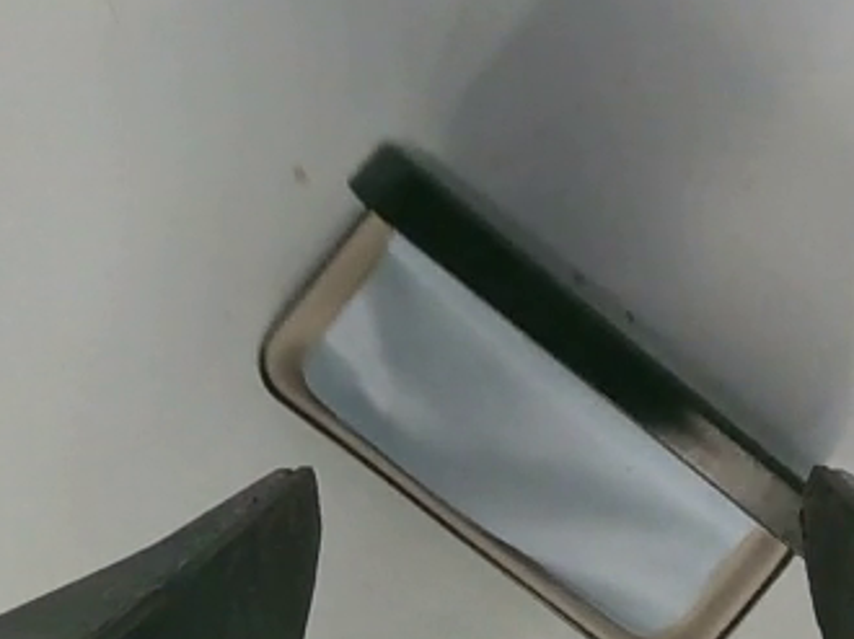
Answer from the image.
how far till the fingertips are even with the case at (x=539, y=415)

103 mm

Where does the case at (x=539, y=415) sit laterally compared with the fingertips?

7 mm to the left

